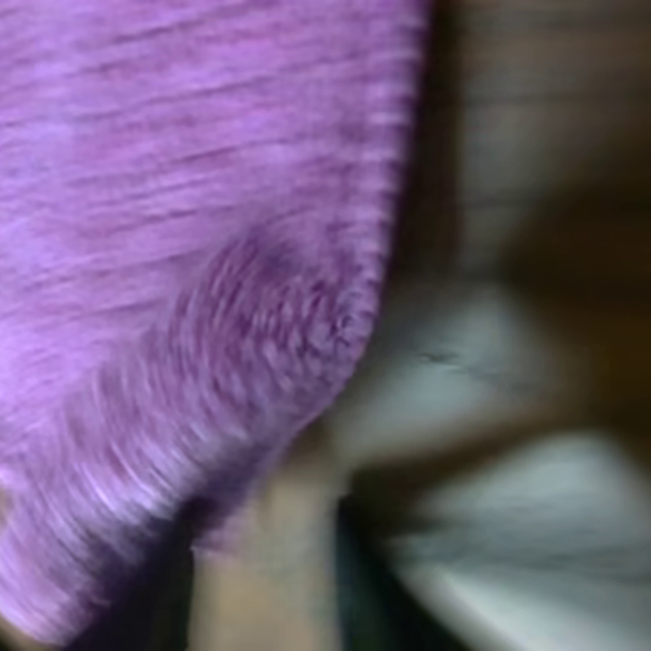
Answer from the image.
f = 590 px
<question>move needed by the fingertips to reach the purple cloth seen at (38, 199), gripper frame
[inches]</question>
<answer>1.5 to the left, 1.9 up, 1.0 forward</answer>
